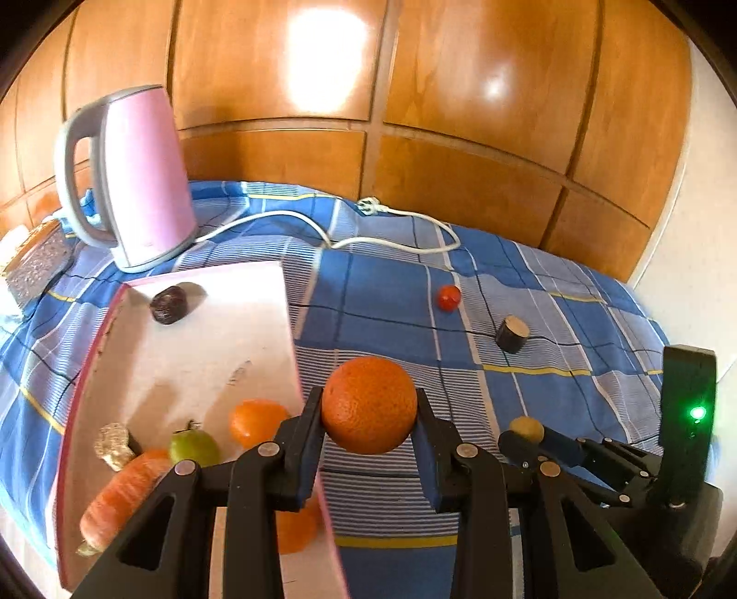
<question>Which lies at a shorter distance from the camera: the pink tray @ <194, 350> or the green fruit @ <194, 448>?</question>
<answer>The green fruit</answer>
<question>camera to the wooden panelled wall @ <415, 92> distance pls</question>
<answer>330 millimetres</answer>
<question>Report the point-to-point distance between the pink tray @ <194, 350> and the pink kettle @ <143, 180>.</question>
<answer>219 millimetres</answer>
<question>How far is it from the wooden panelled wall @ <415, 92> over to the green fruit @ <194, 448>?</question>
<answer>504 millimetres</answer>
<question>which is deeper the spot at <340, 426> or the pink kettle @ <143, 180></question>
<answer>The pink kettle @ <143, 180></answer>
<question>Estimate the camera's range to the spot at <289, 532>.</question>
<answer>106 millimetres</answer>
